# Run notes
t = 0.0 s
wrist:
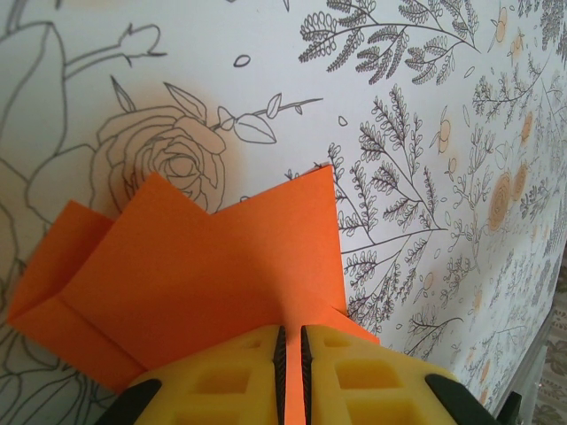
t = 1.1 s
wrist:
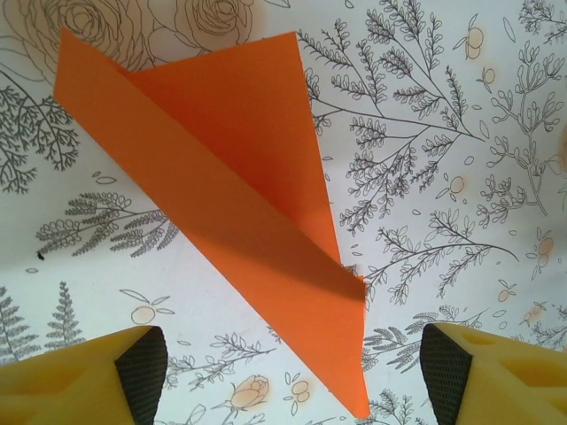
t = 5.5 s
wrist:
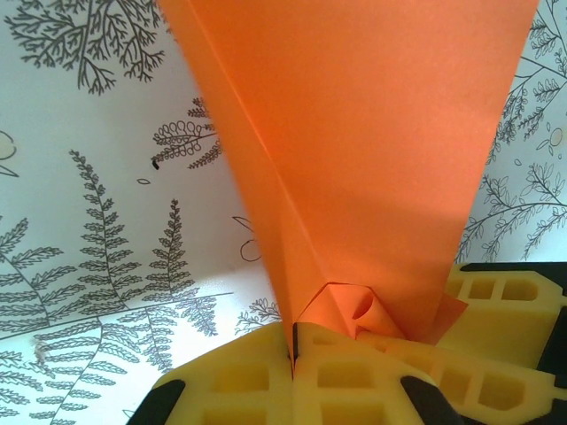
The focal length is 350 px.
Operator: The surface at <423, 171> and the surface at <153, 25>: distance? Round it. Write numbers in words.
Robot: Three inches
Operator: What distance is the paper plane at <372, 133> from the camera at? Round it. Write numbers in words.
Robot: Four inches
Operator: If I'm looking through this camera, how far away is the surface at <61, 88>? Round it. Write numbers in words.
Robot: Three inches
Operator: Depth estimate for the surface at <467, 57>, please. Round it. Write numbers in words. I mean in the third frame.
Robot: Three inches
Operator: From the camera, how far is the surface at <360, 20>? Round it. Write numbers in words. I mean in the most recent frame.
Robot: Three inches
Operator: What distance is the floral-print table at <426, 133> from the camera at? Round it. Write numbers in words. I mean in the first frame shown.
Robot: Five inches
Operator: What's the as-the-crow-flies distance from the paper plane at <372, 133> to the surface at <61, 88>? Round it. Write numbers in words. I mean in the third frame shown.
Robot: Three inches
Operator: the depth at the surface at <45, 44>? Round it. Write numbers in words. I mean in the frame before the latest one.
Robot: Four inches
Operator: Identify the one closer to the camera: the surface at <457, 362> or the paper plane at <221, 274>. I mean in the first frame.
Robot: The paper plane at <221, 274>
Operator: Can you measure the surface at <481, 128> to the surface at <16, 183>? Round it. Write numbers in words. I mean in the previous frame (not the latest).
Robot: Eight inches
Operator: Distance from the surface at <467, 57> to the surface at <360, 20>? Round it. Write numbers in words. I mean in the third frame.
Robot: One inch
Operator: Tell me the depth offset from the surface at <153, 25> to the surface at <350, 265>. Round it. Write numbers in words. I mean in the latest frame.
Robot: One inch
